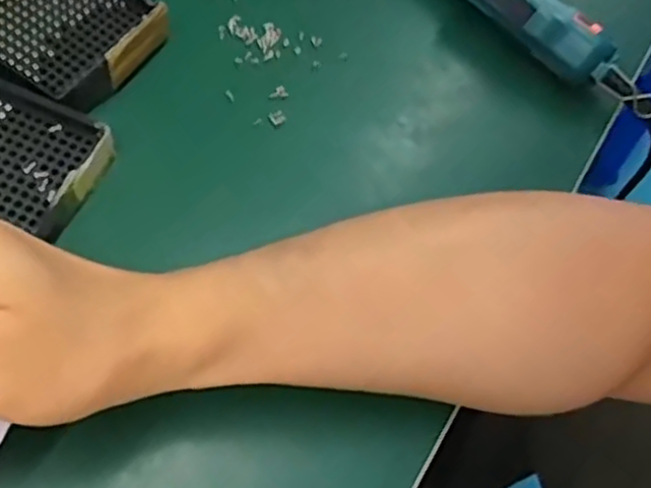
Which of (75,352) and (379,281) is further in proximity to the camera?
(379,281)

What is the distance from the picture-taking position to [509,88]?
453 millimetres

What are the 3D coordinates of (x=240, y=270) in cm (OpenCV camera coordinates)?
(-3.4, 1.0, 28.0)

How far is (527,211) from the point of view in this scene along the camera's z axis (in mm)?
327

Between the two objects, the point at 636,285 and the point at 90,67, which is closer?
the point at 636,285

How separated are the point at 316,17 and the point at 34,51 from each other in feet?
0.568

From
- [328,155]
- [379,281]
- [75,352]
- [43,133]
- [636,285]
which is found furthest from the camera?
[328,155]

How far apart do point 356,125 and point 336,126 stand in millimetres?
12

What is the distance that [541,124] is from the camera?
0.462m

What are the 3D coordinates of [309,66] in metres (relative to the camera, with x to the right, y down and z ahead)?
(-0.010, -0.107, 0.431)

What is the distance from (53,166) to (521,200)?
229mm

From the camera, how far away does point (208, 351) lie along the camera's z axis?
267mm

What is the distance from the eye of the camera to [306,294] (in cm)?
27.8

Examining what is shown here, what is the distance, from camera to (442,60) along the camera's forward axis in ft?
1.506

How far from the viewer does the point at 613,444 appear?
0.471 meters

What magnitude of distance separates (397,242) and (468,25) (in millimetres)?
224

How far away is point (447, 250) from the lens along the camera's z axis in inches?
12.03

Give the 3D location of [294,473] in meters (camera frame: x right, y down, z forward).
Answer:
(-0.015, 0.104, 0.326)

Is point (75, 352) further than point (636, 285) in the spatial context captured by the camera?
No

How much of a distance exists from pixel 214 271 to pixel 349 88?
18.9 cm

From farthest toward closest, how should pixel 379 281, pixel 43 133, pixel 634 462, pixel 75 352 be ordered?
pixel 634 462 → pixel 43 133 → pixel 379 281 → pixel 75 352

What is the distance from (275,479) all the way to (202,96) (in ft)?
0.716

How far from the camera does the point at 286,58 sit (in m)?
0.431
